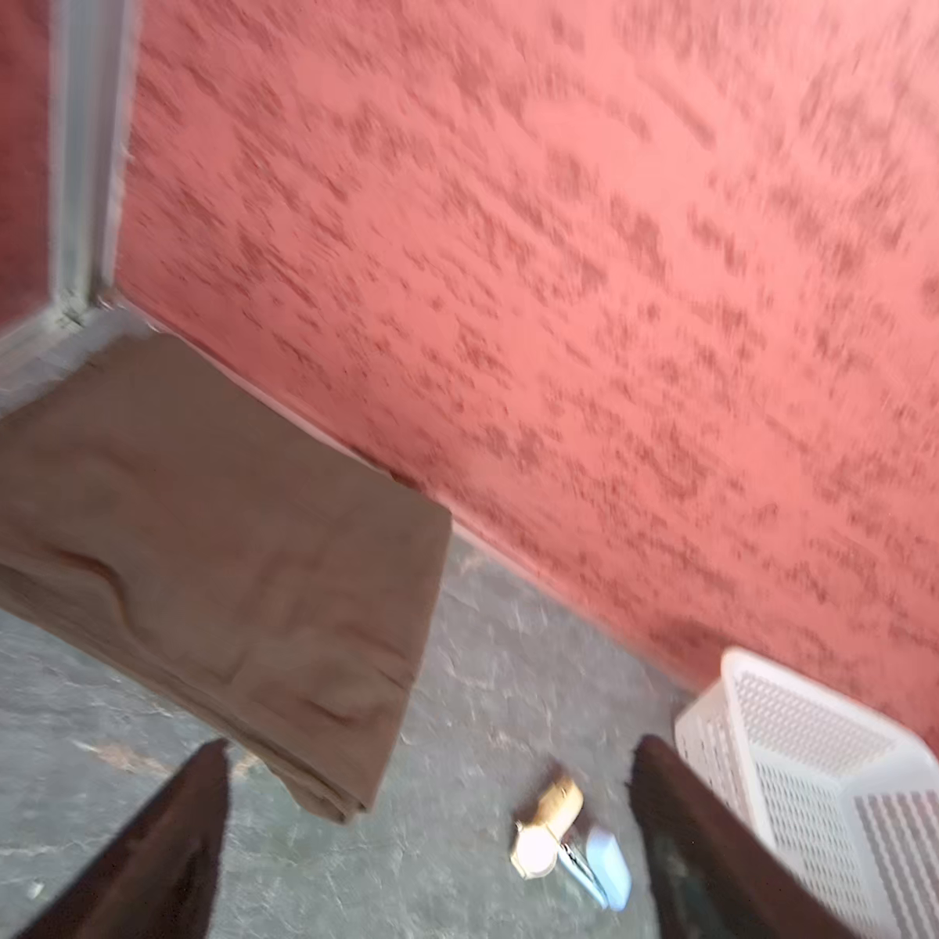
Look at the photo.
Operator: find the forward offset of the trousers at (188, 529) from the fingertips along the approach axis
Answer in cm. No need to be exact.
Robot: About 26 centimeters
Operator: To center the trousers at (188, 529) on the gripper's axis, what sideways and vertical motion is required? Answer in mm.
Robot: Left: 172 millimeters / down: 122 millimeters
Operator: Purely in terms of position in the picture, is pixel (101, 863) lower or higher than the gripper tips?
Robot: Lower
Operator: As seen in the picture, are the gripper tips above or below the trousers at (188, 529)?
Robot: Below
